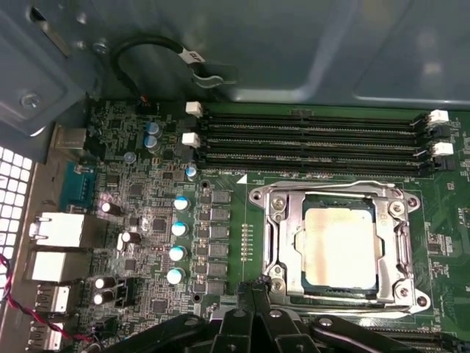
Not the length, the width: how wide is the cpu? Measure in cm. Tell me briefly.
The cpu measures 4 cm across.
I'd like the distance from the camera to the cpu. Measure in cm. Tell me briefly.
From the lens, the cpu is about 16 cm away.
